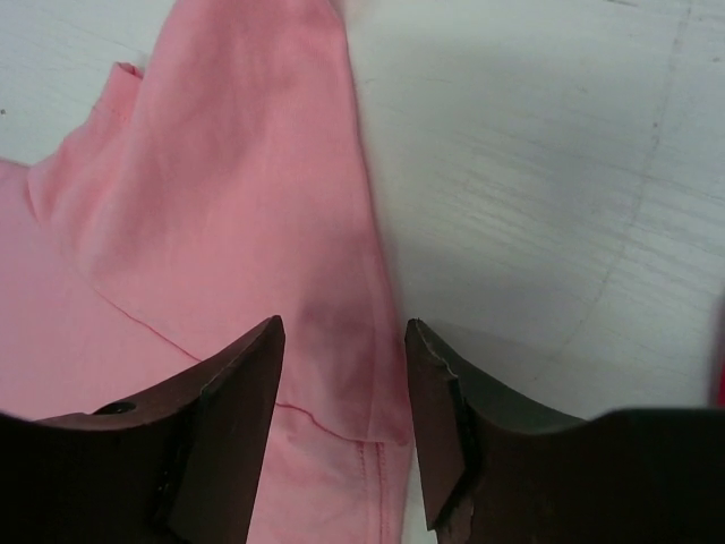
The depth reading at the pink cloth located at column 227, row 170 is 17.0 centimeters.
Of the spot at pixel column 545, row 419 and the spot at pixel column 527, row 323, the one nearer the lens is the spot at pixel column 545, row 419.
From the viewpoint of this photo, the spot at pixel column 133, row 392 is 21.3 centimeters away.
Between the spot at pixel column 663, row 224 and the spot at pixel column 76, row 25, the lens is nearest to the spot at pixel column 663, row 224.
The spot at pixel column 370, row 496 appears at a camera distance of 16.8 centimeters.
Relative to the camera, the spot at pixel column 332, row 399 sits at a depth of 16.7 centimeters.
